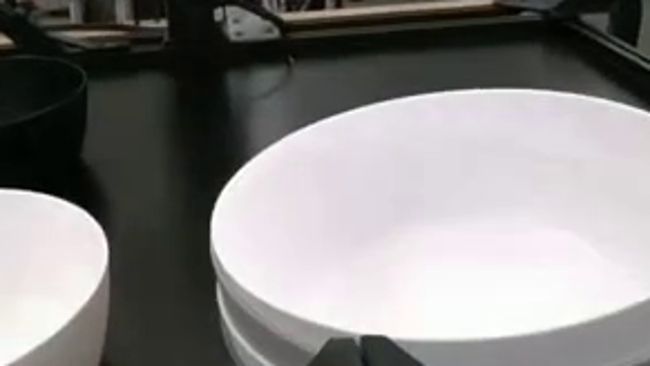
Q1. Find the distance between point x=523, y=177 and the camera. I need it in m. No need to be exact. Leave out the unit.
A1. 0.29

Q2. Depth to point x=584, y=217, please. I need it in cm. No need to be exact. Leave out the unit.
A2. 27

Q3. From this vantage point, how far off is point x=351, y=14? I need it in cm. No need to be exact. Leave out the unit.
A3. 81

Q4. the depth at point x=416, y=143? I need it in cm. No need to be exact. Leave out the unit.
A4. 29

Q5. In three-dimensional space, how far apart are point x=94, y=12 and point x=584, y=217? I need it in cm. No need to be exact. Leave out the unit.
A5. 224

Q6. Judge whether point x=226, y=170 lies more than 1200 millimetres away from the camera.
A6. no

